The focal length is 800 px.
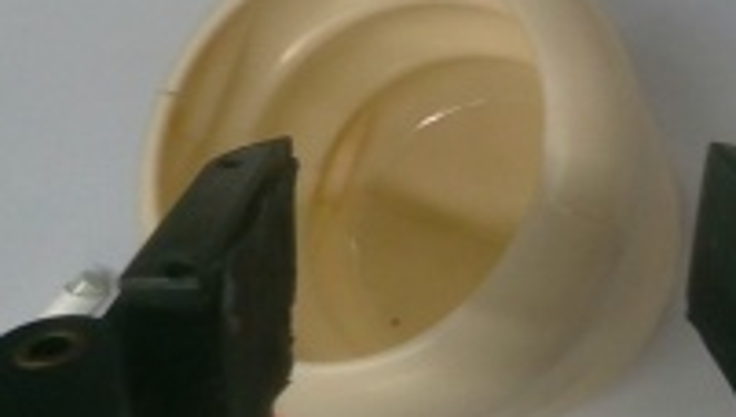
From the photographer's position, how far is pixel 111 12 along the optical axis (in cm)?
31.9

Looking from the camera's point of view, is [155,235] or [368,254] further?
[368,254]

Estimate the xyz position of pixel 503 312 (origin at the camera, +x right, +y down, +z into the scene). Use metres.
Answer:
(0.022, 0.017, 0.129)

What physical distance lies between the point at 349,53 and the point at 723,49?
107 mm

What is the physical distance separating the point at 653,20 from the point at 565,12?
0.105m

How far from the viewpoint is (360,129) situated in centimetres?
19.8

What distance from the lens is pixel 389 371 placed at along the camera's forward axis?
0.438 ft

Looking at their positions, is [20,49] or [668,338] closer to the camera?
[668,338]

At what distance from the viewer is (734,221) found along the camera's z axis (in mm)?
90

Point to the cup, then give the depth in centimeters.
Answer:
[430,177], 20.4 centimeters

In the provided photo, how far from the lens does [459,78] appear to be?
193 millimetres

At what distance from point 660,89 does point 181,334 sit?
181 mm

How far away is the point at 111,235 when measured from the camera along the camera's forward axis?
0.960 ft

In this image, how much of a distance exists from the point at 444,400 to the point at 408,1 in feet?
0.269

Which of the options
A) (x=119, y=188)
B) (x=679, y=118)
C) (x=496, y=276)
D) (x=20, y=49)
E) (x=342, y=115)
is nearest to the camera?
(x=496, y=276)

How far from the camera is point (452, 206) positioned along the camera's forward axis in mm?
201

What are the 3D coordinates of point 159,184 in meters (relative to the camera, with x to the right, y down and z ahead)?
(-0.042, -0.005, 0.163)

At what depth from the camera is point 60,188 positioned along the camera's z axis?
0.309 meters
